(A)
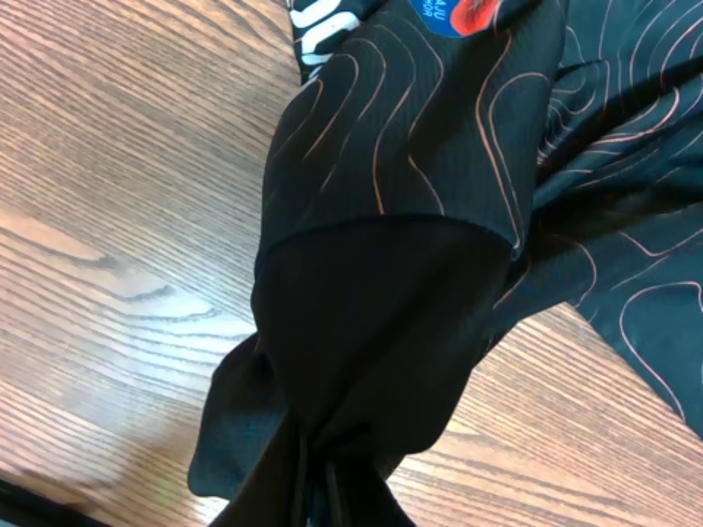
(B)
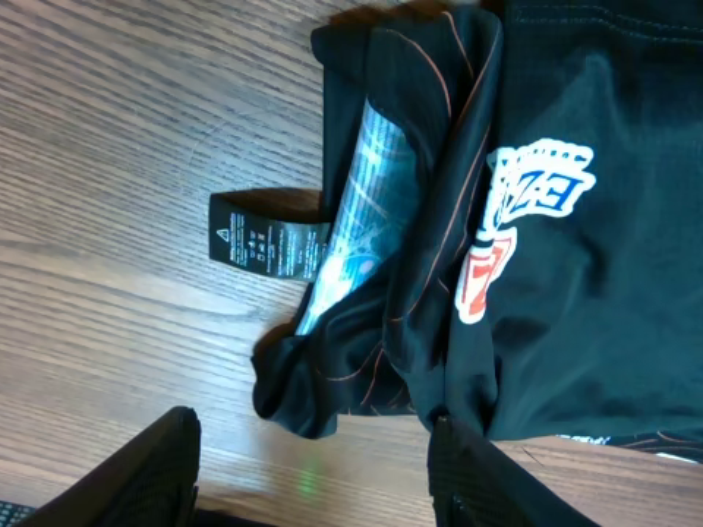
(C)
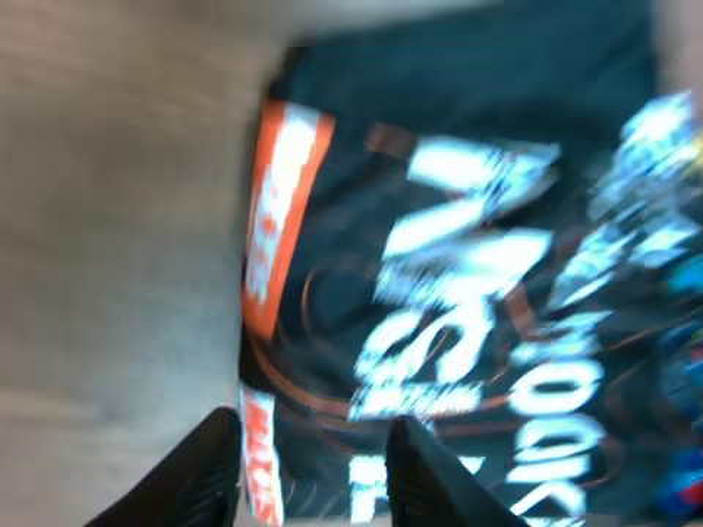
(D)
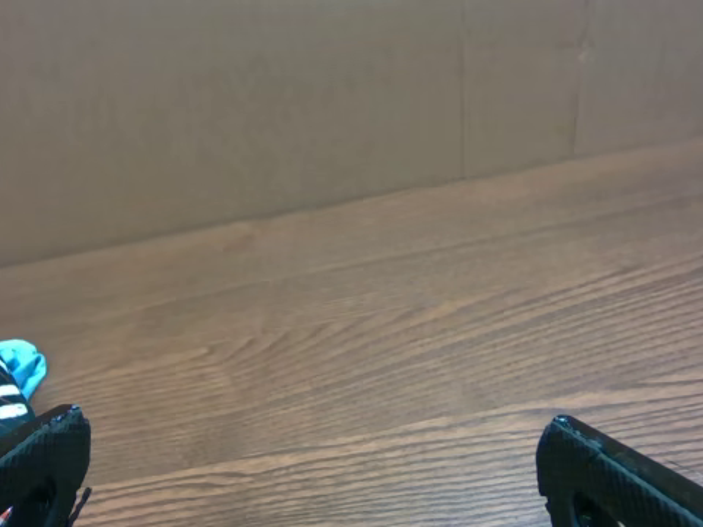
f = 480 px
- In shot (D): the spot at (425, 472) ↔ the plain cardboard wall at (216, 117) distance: 17 inches
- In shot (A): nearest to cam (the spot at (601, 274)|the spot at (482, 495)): The spot at (601, 274)
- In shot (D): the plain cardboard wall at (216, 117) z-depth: 21 inches
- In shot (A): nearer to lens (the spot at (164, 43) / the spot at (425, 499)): The spot at (164, 43)
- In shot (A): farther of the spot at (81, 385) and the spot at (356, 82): The spot at (81, 385)
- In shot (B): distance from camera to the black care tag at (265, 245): 7 inches
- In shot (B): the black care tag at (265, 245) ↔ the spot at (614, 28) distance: 5 inches
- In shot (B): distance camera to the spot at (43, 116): 6 inches
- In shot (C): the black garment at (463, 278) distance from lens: 7 inches
